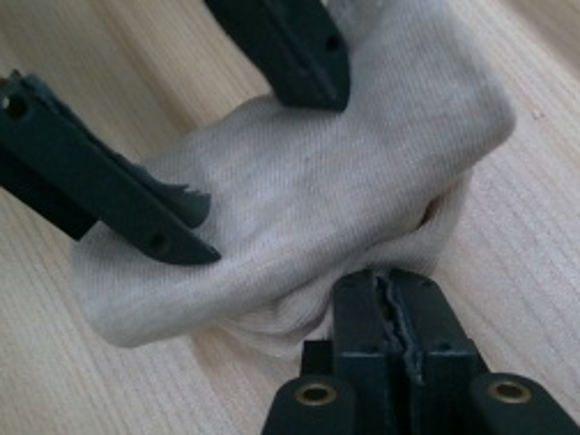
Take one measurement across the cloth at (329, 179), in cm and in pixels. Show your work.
Actual span ≈ 7.9 cm
Endpoints: (136, 344), (478, 53)
Span in the image = √((478 − 136)² + (344 − 53)²) = 449 px
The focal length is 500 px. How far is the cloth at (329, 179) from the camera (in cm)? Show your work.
Depth = focal length × actual span / span in the image = 500 × 7.9 / 449 = 8.8 cm
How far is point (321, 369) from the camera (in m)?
0.077
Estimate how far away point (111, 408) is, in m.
0.116
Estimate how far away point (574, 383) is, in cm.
11.0
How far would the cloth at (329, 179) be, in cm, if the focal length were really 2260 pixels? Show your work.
Depth = focal length × actual span / span in the image = 2260 × 7.9 / 449 = 39.8 cm
